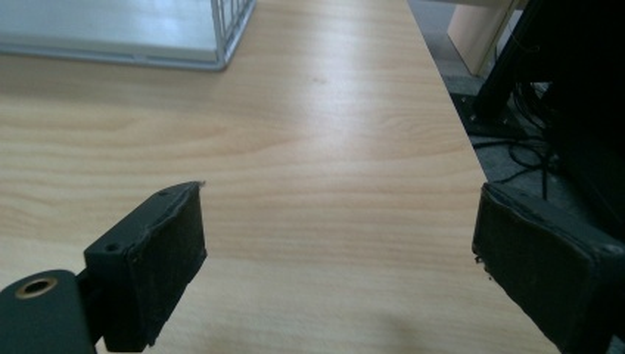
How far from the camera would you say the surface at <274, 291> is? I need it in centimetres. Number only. 12.5
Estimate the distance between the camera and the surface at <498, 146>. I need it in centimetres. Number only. 145.7
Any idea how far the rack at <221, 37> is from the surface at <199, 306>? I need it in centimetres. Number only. 18.2
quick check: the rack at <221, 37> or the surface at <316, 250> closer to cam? surface at <316, 250>
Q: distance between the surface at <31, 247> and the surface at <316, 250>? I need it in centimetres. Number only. 11.8
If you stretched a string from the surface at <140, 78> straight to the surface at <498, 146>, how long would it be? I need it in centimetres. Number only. 157.4
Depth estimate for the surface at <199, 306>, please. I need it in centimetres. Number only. 11.9
